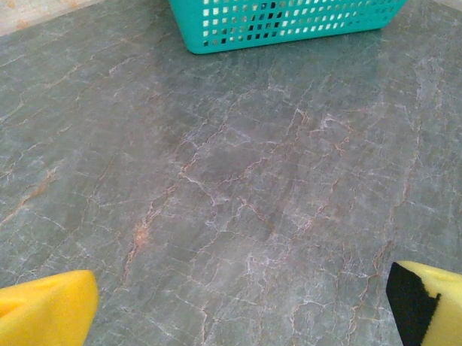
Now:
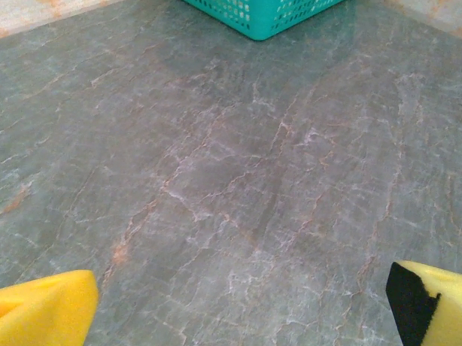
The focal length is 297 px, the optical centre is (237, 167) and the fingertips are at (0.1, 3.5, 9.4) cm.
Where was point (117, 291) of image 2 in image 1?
[140, 271]
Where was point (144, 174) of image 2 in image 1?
[162, 160]
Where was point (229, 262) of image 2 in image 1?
[246, 244]
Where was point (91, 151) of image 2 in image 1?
[111, 138]
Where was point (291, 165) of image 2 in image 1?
[307, 151]
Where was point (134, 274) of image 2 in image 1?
[155, 255]
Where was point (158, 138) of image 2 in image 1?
[175, 125]
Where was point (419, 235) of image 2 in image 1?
[437, 219]
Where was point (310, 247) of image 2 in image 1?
[326, 230]
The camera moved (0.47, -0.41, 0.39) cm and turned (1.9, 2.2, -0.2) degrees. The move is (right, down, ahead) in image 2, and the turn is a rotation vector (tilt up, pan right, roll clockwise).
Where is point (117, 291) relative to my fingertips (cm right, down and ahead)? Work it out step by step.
In image 1: (140, 271)
Lens distortion: small
Corrected for the turn = (140, 271) rotated by (-1.9, -2.2, 0.2) degrees = (126, 283)
Shift in x = 126 - 117 = 9 px, too small to triangulate
Depth ≈ 20.0 cm
Right of the camera = (x - centre x) × depth / focal length = (117 - 237) × 20.0 / 297 = -8.1 cm
Down from the camera = (y - centre y) × depth / focal length = (291 - 167) × 20.0 / 297 = 8.4 cm
Offset = (right, down, depth) - fingertips = (-8.1, 8.4, 20.0) - (0.1, 3.5, 9.4) = (-8.2, 4.9, 10.6) cm
Would the fingertips close on that exact spot? no
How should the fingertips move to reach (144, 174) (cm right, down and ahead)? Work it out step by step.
In image 1: (162, 160)
Lens distortion: small
Corrected for the turn = (162, 160) rotated by (-1.9, -2.2, 0.2) degrees = (150, 170)
Shift in x = 150 - 144 = 6 px, too small to triangulate
Depth ≈ 25.9 cm
Right of the camera = (x - centre x) × depth / focal length = (144 - 237) × 25.9 / 297 = -8.1 cm
Down from the camera = (y - centre y) × depth / focal length = (174 - 167) × 25.9 / 297 = 0.6 cm
Offset = (right, down, depth) - fingertips = (-8.1, 0.6, 25.9) - (0.1, 3.5, 9.4) = (-8.2, -2.9, 16.5) cm
Would the fingertips close on that exact spot? no
